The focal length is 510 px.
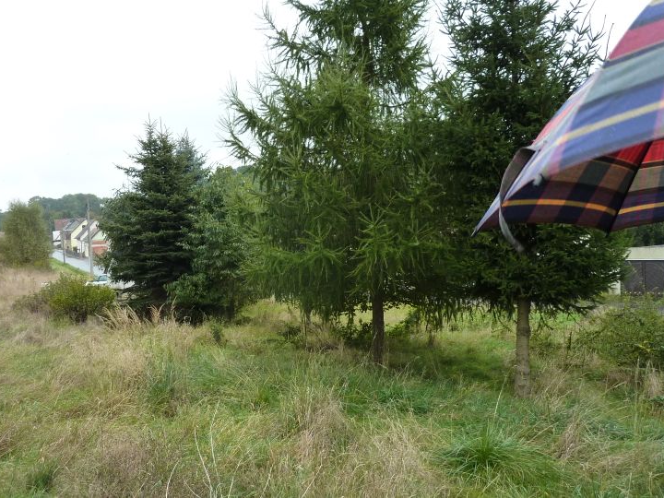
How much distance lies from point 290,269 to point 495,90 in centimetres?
340

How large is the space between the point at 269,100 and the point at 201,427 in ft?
15.6

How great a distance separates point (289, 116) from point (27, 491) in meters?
5.47

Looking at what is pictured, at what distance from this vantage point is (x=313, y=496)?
9.89 ft

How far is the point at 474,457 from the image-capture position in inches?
146

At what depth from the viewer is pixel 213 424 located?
4.33 m

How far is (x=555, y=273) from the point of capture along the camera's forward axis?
5.95 m

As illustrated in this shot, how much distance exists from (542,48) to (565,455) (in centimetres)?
450

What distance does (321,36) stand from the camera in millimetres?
8419

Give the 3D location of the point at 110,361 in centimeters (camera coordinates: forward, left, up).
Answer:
(624, 277, -140)

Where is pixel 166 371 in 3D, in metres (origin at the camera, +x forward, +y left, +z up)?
(5.60, 1.84, -1.36)

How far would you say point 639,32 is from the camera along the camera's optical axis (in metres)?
1.36

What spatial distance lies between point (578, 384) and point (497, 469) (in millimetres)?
3790

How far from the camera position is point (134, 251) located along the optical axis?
568 inches

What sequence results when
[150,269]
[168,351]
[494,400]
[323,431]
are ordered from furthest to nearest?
[150,269] > [168,351] > [494,400] > [323,431]

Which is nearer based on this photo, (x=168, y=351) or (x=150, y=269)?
(x=168, y=351)

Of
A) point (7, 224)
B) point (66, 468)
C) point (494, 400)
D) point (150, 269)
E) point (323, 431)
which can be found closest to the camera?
point (66, 468)

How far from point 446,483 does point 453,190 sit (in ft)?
13.7

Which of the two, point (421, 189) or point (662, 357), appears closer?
point (421, 189)

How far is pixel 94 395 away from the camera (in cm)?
539

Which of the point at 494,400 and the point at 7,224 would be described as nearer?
the point at 494,400

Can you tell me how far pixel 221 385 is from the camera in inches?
229

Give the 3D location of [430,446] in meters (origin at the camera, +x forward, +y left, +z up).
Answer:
(3.92, -0.73, -1.49)
